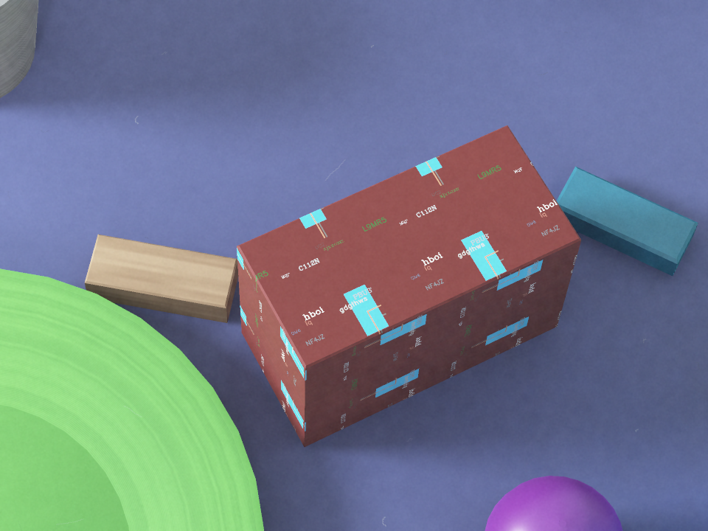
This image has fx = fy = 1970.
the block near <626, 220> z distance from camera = 870mm
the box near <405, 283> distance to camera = 776mm
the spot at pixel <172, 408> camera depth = 822mm
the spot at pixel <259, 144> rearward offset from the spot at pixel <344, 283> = 124mm
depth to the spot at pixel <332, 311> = 770mm
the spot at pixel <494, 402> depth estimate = 845mm
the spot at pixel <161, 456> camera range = 817mm
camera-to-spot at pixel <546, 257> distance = 785mm
